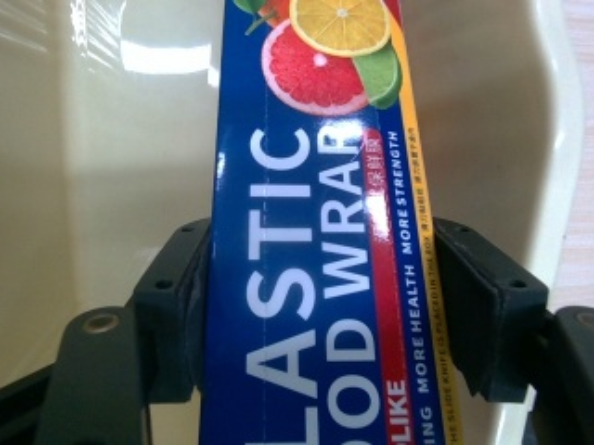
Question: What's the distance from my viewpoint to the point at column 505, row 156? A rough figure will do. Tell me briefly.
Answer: About 0.11 m.

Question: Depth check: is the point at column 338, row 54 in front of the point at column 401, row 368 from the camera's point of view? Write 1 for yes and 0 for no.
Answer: 0

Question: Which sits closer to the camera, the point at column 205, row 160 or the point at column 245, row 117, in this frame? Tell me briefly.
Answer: Closer: the point at column 245, row 117

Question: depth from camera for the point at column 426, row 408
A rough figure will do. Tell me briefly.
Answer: Maybe 0.08 m.

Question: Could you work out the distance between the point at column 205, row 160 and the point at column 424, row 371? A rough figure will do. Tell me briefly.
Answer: They're about 0.18 m apart.

